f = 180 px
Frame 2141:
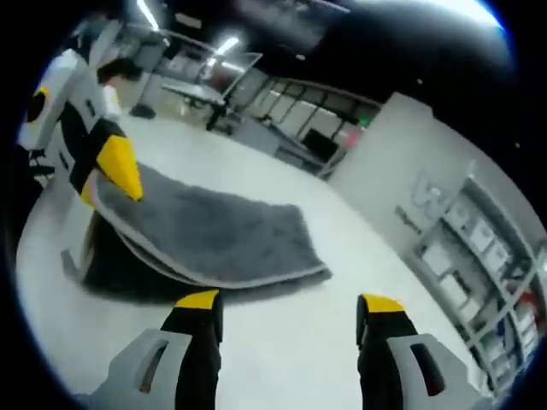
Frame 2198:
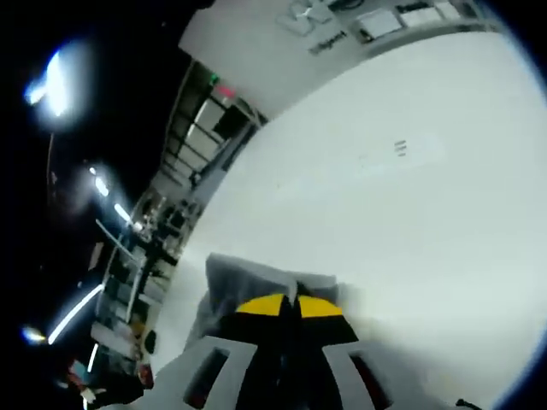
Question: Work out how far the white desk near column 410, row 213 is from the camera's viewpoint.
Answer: 11.3 centimeters

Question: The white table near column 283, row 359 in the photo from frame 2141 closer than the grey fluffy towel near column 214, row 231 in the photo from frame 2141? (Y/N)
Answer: Y

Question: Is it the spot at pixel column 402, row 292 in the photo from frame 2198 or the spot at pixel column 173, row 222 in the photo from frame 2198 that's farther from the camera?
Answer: the spot at pixel column 173, row 222 in the photo from frame 2198

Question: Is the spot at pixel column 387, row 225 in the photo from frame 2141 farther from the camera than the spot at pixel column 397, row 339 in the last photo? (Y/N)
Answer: Y

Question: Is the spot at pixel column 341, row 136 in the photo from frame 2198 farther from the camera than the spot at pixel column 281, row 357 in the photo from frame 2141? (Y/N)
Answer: Y

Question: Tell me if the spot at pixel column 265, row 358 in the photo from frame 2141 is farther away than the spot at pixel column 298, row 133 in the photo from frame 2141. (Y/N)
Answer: N

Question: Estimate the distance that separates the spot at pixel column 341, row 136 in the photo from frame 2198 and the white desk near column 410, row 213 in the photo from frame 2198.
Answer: 18.2 centimeters

